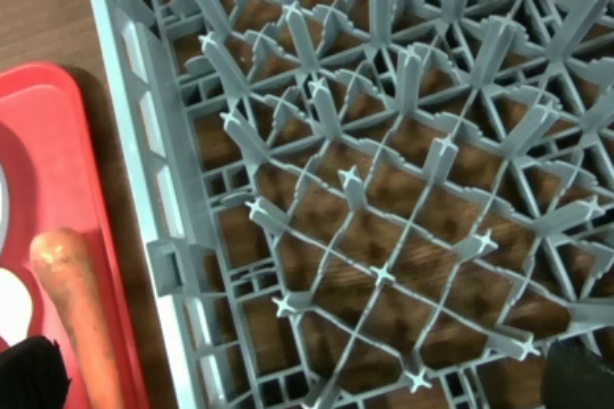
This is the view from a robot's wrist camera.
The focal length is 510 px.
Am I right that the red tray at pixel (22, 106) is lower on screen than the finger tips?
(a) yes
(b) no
b
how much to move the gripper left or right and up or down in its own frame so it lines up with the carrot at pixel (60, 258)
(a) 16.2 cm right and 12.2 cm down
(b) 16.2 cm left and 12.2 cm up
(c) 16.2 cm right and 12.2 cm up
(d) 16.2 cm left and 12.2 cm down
d
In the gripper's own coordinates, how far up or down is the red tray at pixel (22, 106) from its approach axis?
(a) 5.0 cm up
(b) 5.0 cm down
b
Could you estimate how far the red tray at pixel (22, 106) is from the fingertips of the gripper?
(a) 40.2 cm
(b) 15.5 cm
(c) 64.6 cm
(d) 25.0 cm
a
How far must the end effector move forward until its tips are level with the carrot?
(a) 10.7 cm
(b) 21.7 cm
b
